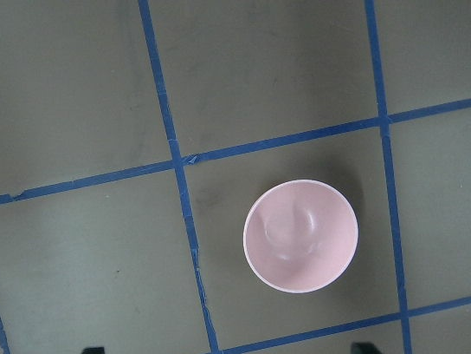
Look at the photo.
- I'd like to know the width of the bowl. Answer in m.
= 0.118
- Camera-to-bowl range (m)?
= 0.463
